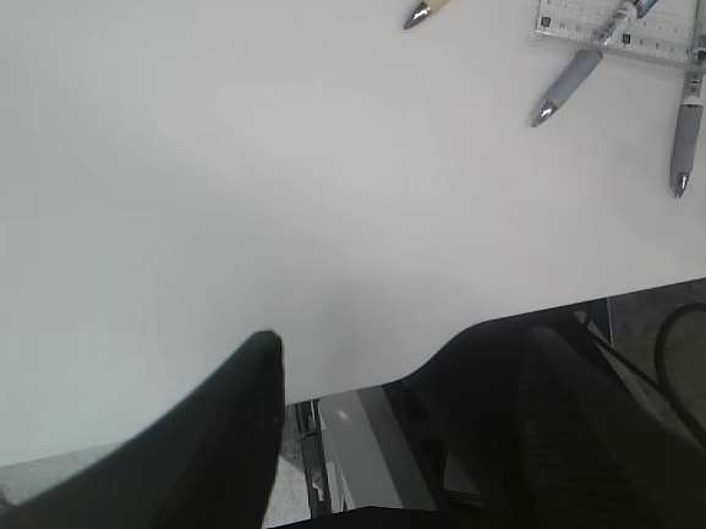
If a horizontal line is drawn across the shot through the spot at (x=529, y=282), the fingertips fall below it.
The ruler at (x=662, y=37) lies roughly 13 in from the fingertips.
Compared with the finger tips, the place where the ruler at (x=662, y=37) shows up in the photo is higher.
